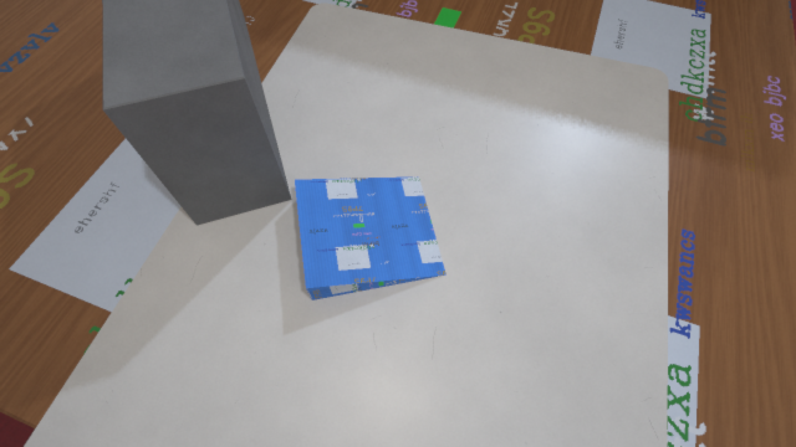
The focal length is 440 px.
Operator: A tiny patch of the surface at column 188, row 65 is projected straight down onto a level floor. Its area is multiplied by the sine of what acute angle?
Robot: 90 deg
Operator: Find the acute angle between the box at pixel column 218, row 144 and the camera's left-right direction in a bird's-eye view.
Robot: 71 deg
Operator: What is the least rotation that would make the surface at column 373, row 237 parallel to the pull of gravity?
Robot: 77 deg
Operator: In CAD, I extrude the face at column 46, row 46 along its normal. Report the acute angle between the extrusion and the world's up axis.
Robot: 0 deg
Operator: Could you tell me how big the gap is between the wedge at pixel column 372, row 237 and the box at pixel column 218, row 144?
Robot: 0.7 centimetres
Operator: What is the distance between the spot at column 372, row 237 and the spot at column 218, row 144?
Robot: 11.9 centimetres
